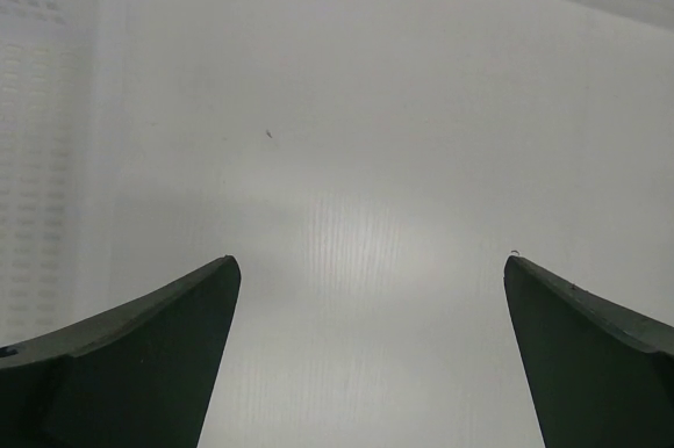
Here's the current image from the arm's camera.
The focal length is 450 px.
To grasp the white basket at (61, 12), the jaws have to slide left.
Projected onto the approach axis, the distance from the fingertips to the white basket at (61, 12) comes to 212 millimeters.
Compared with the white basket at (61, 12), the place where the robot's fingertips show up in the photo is lower.
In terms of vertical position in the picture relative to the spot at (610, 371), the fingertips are further up.
